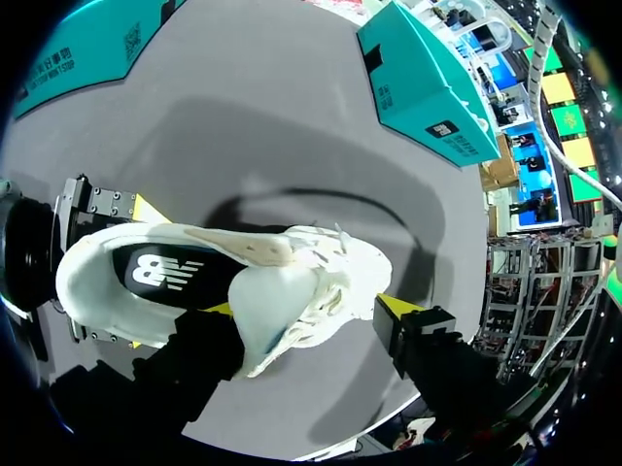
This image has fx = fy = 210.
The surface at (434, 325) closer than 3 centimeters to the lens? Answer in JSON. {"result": false}
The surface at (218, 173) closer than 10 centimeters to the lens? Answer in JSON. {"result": false}
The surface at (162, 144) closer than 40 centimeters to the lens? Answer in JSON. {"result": true}
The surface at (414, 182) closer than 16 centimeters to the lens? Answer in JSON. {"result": false}
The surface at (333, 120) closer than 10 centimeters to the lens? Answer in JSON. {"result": false}
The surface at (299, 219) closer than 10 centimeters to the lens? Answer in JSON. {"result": false}
